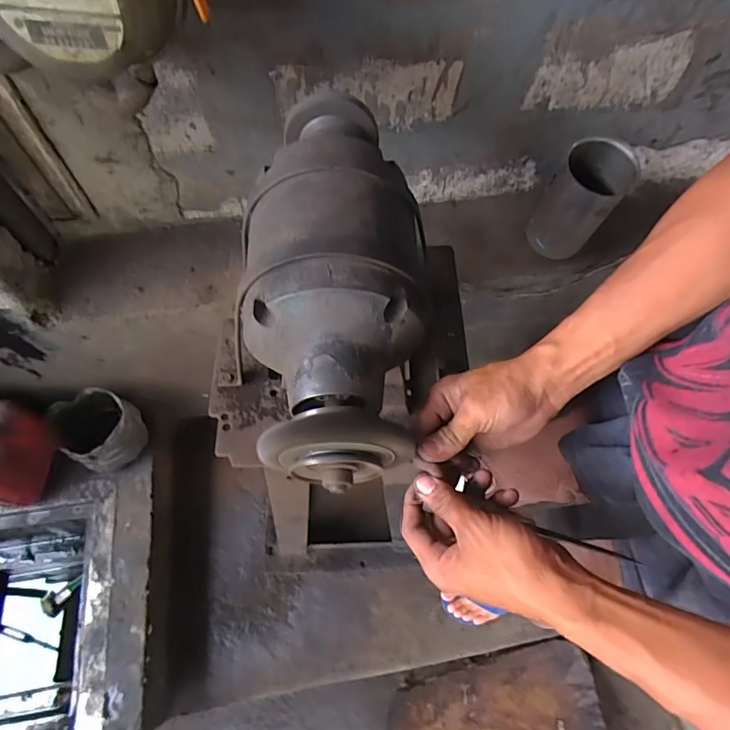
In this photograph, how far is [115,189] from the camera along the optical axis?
2.840 feet

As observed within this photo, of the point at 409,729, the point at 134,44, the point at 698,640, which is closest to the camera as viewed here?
the point at 698,640

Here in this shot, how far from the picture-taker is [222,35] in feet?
2.251

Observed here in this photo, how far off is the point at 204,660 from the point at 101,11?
4.002 feet

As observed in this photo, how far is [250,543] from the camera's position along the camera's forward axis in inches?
48.76

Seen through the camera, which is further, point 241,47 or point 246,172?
point 246,172

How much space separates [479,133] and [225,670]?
1.267m

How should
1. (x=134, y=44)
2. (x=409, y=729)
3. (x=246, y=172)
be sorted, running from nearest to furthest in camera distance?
(x=134, y=44) → (x=246, y=172) → (x=409, y=729)

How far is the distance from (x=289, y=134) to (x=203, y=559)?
3.510 ft

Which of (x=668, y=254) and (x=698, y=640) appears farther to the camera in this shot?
(x=668, y=254)

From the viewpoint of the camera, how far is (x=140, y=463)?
1.179 meters

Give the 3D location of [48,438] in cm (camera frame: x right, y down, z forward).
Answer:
(-70.8, 16.5, 108.7)

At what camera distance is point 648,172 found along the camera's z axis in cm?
105.4

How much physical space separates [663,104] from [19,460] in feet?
4.794

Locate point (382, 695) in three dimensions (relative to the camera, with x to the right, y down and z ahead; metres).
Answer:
(0.065, 1.245, 1.827)

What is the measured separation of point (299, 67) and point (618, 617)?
799 millimetres

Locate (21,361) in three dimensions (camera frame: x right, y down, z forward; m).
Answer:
(-0.714, -0.007, 1.010)

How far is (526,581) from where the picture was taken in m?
0.324

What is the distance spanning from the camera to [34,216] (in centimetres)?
88.5

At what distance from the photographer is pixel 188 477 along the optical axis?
128.9 cm

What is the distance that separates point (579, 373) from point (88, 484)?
116.3 cm

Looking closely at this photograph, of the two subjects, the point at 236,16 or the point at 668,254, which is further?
the point at 236,16

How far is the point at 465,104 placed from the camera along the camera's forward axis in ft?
2.775
